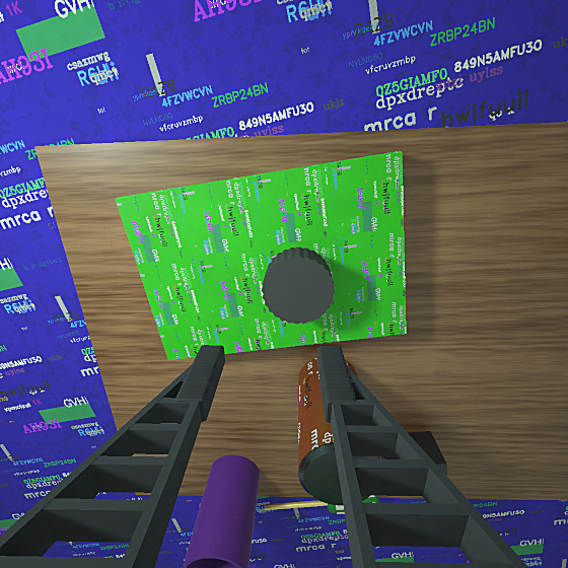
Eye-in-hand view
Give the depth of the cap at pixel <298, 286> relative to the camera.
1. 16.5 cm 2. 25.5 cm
2. 25.5 cm
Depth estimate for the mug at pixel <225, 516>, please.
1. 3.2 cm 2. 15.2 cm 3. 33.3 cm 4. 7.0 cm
3. 33.3 cm
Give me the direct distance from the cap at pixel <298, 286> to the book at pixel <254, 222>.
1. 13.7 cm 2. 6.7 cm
2. 6.7 cm
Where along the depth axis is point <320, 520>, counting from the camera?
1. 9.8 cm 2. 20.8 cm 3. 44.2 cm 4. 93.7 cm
3. 44.2 cm
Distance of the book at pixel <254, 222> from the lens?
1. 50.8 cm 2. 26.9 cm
2. 26.9 cm
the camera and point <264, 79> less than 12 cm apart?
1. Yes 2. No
2. No
